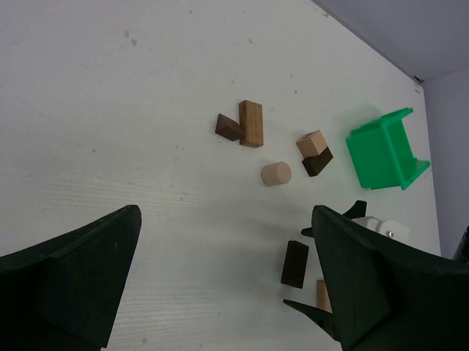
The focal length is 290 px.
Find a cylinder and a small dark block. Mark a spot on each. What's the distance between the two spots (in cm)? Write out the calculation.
Cylinder: at (277, 173), depth ≈ 37.3 cm
Small dark block: at (294, 272), depth ≈ 39.3 cm
Difference across the image ≈ 13.8 cm
Depth difference = 39.3 − 37.3 = 2.0 cm
Total distance = √(difference across the image² + depth difference²) = √(13.8² + 2.0²) = 13.9 cm
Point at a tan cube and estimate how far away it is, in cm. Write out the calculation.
Position in the image: (311, 144)
Opposite edges: (300, 150), (324, 138)
Apparent size = √((324 − 300)² + (150 − 138)²) = 27 px
Real size ≈ 4.0 cm
Depth = focal length × real size / apparent size = 290 × 4.0 / 27 = 43.0 cm
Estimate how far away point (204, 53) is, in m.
0.367
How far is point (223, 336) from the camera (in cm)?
32.5
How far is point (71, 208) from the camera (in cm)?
25.2
